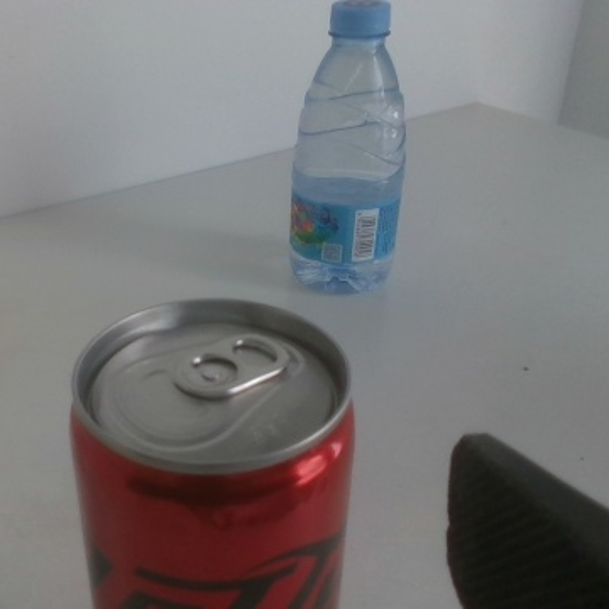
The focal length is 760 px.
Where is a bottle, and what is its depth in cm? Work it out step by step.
Location: (352, 124)
Opposite edges: (298, 141), (403, 151)
Size in the image = √((403 − 298)² + (151 − 141)²) = 105 px
Real size ≈ 5.7 cm
Distance from the camera = focal length × real size ÷ size in the image = 760 × 5.7 ÷ 105 = 41.3 cm
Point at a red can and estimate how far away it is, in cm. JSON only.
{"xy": [213, 413], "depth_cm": 16.5}
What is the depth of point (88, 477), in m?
0.150
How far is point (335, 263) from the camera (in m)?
0.445
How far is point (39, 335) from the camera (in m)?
0.433
